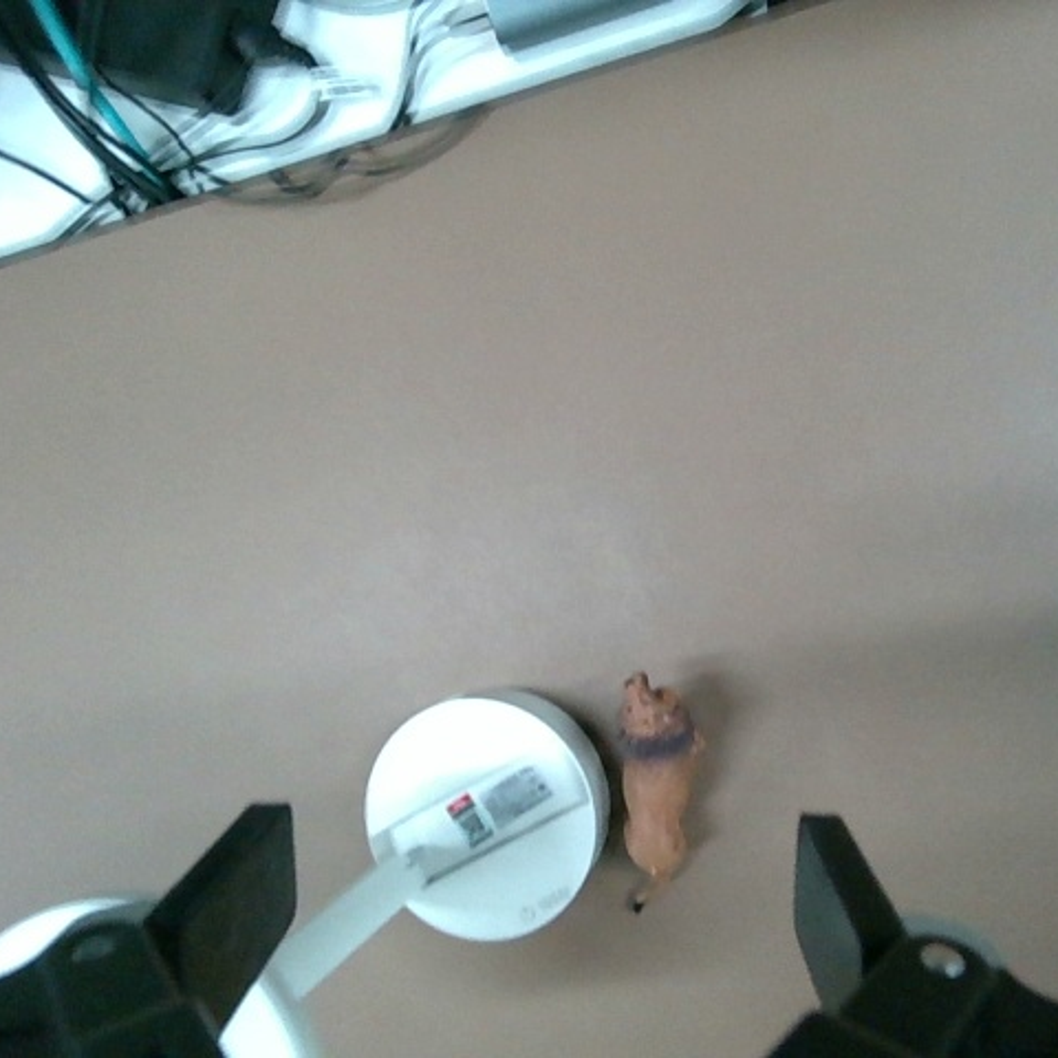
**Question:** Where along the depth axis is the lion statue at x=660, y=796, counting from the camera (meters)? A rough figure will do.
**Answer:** 0.38 meters.

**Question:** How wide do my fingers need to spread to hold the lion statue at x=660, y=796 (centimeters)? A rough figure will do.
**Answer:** 3 centimeters.

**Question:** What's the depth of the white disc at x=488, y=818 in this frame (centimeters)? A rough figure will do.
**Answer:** 42 centimeters.

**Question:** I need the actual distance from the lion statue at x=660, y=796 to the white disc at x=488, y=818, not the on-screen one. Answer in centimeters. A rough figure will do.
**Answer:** 10 centimeters.

